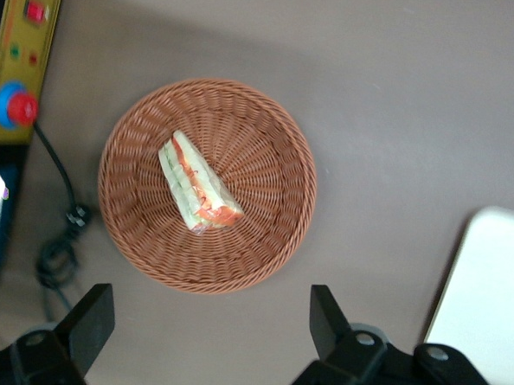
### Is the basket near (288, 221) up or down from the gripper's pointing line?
down

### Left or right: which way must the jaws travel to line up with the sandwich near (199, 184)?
left

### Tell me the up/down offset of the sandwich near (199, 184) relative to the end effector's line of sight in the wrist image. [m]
up: 0.010 m

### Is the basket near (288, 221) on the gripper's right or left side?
right

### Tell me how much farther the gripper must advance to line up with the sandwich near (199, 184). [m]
0.236 m

